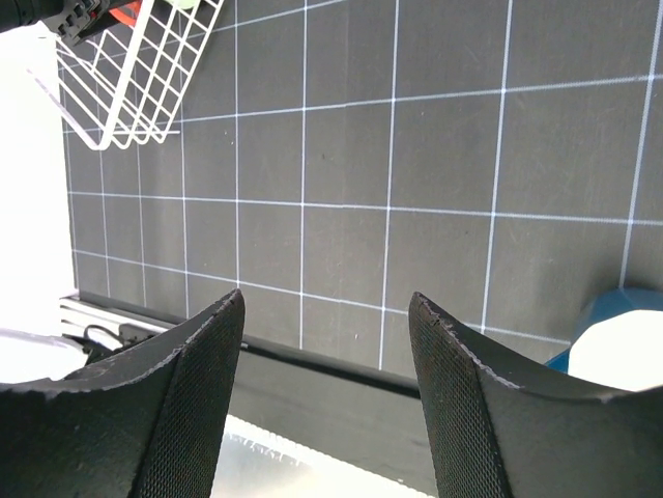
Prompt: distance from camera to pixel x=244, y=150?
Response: The depth is 51.4 cm.

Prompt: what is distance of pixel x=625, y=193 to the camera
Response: I'd say 31.8 cm.

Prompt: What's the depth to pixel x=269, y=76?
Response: 48.0 cm or so.

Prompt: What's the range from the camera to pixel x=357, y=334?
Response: About 46.2 cm from the camera.

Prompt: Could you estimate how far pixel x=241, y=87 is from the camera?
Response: 50.4 cm, roughly.

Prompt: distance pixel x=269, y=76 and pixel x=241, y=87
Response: About 4.6 cm, straight-line.

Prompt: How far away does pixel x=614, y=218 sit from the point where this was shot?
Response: Close to 32.4 cm.

